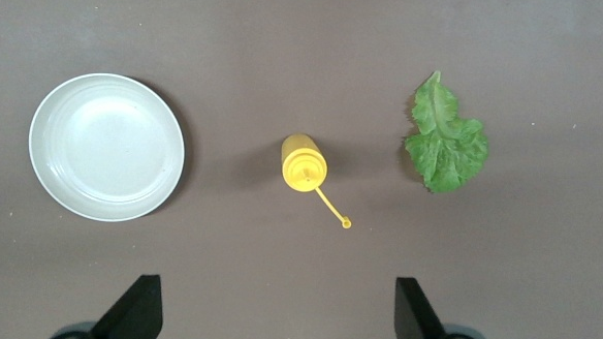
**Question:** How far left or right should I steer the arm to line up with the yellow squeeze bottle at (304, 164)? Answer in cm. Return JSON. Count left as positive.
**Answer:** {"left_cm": -0.9}

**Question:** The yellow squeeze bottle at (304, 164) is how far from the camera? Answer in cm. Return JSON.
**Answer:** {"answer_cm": 41.6}

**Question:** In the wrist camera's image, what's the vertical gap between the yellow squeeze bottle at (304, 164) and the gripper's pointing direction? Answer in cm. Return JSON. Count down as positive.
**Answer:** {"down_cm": -0.6}

